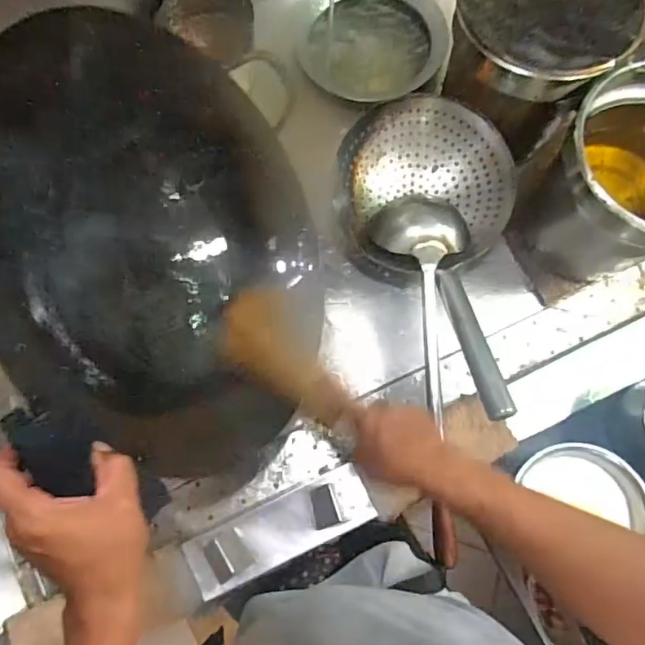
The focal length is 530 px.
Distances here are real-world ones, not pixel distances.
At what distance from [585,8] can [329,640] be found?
0.778 meters

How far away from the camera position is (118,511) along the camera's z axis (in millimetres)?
349

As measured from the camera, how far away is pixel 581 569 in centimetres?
39.2

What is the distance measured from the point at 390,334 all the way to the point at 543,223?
11.59 inches

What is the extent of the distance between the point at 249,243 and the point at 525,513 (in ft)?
1.403

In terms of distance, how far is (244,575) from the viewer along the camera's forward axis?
2.146 ft

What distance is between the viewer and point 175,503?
2.327 feet

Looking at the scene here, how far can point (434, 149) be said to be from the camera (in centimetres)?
82.7

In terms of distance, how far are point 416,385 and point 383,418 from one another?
26.7 centimetres

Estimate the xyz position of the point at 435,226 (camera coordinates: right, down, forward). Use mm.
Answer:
(152, -127, 748)

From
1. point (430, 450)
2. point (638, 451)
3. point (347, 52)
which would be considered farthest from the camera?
point (347, 52)

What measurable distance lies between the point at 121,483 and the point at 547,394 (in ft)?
2.426

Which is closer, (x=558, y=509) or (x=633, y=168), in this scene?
(x=558, y=509)

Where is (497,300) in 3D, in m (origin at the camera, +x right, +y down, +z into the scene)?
(0.255, -0.028, 0.804)

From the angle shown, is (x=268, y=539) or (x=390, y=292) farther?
(x=390, y=292)

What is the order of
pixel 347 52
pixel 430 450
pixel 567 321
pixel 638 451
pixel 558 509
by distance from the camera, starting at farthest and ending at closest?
pixel 347 52 > pixel 567 321 > pixel 638 451 > pixel 430 450 > pixel 558 509

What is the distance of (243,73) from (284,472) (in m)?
0.658

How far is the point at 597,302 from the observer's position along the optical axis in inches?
32.99

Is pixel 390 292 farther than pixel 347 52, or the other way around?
pixel 347 52

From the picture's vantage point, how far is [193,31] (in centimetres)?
86.5

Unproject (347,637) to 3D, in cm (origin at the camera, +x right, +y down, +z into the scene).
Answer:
(1.7, 22.0, 35.0)

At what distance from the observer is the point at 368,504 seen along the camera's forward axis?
0.672 meters

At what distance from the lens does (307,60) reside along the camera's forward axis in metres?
0.910
